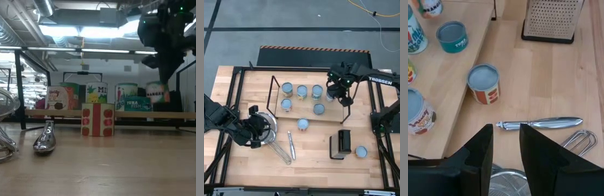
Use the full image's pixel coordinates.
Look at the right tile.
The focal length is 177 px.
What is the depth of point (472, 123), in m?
0.36
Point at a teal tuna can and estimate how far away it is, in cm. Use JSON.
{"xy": [451, 37], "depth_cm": 37.9}
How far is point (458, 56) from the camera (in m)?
0.39
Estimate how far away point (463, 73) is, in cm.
36.3
